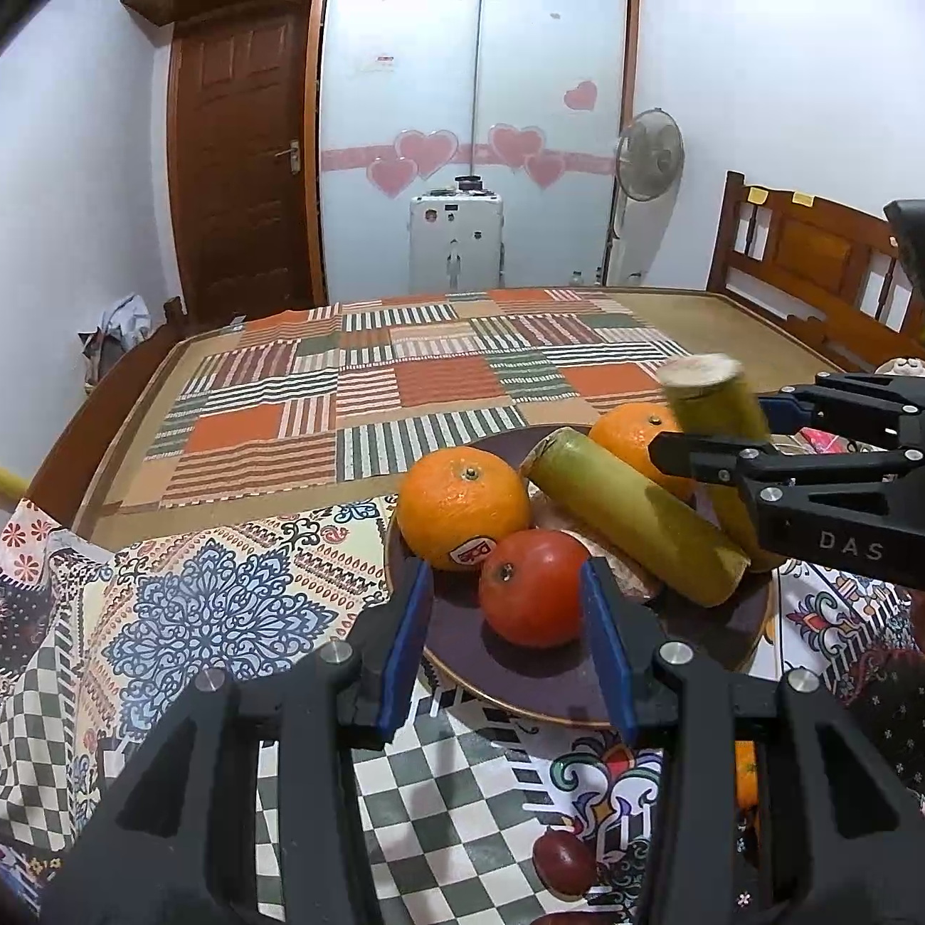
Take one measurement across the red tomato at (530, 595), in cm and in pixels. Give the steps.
Real size ~ 4.6 cm
Endpoints: (524, 646), (538, 529)
Size in pixels = sqrt((538 - 524)**2 + (646 - 529)**2) = 118 px
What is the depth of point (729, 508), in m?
0.175
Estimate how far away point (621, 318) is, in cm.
113.1
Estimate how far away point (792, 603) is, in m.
0.202
